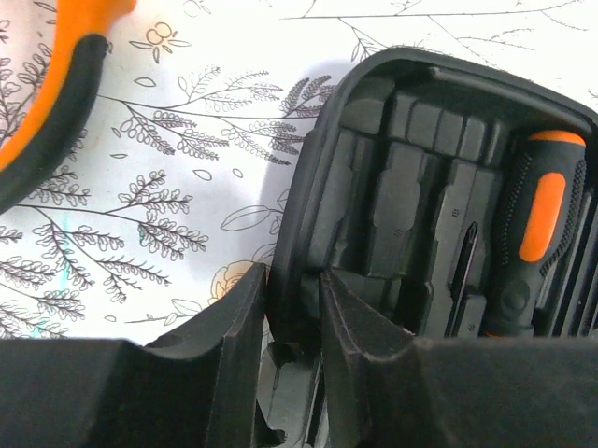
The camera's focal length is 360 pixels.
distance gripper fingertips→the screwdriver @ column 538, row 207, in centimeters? 10.9 cm
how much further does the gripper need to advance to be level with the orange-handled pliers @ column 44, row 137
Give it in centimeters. 0.5 cm
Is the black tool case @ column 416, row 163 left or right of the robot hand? right
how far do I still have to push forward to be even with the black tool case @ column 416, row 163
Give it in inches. 1.2 in
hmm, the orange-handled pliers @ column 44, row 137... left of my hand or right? left
